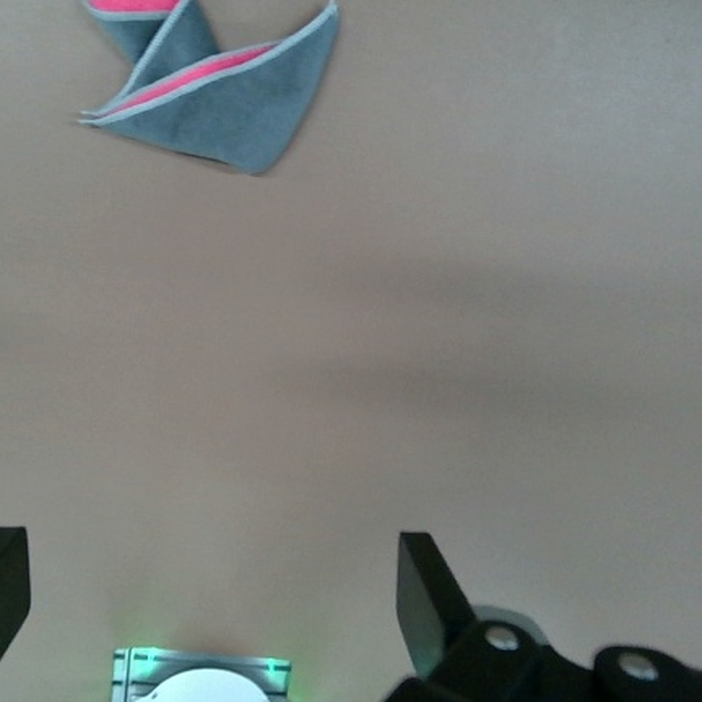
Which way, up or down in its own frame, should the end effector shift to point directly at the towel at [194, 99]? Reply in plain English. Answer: Shift up.
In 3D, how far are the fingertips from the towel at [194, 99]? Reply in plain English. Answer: It measures 38.8 centimeters.
